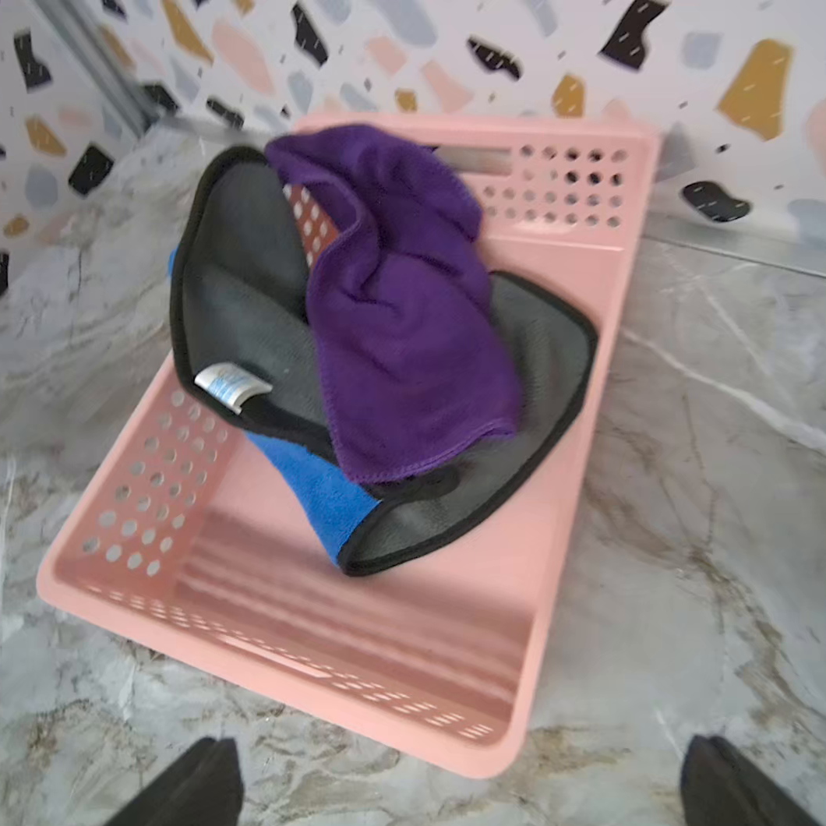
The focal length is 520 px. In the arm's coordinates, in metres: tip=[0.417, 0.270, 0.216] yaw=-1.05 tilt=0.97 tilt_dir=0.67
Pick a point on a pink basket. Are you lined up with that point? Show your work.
Pink basket: at (187, 559)
Going straight down, the gripper lands at: (544, 764)
Gap right in the image ≈ -0.229 m
Gap up in the image ≈ 0.109 m
Image right, in the arm's axes = (cos(yaw), sin(yaw)) = (cos(-1.05), sin(-1.05)) = (0.498, -0.867)
Image up, in the arm's axes = (-sin(yaw), cos(yaw)) = (0.867, 0.498)
Move = gap right · image right + gap up · image up = -0.229 · (0.498, -0.867) + 0.109 · (0.867, 0.498) = (-0.020, 0.253) m
New position = tip + move = (0.417, 0.270) + (-0.020, 0.253) = (0.397, 0.523) m
Length of the move = √((-0.020)² + 0.253²) = 0.254 m
Lined up (within 0.02 m)? 0.254 ≥ 0.02, so no
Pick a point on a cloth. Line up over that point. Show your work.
Cloth: at (421, 387)
Going straight down, the gripper lands at: (544, 764)
Gap right in the image ≈ -0.061 m
Gap up in the image ≈ 0.191 m
Image right, in the arm's axes = (cos(yaw), sin(yaw)) = (cos(-1.05), sin(-1.05)) = (0.498, -0.867)
Image up, in the arm's axes = (-sin(yaw), cos(yaw)) = (0.867, 0.498)
Move = gap right · image right + gap up · image up = -0.061 · (0.498, -0.867) + 0.191 · (0.867, 0.498) = (0.135, 0.148) m
New position = tip + move = (0.417, 0.270) + (0.135, 0.148) = (0.552, 0.418) m
Length of the move = √(0.135² + 0.148²) = 0.200 m
Lined up before the move (within 0.02 m)? 0.200 ≥ 0.02, so no
